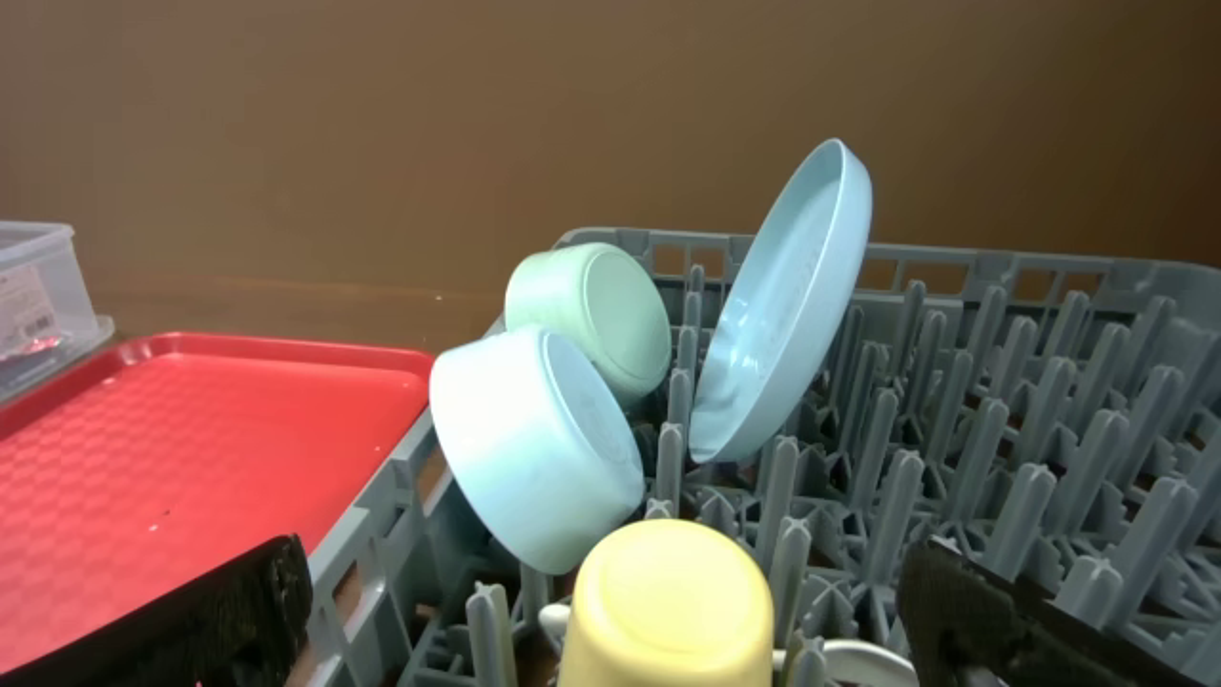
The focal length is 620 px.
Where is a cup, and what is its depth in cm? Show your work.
Location: (670, 602)
Opposite edges: (571, 603), (771, 603)
Apparent size = 771 − 571 = 200 px
True size ≈ 5.7 cm
Depth = focal length × true size / apparent size = 620 × 5.7 / 200 = 17.7 cm
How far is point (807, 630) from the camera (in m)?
0.278
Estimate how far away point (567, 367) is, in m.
0.281
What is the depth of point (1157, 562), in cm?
26.7
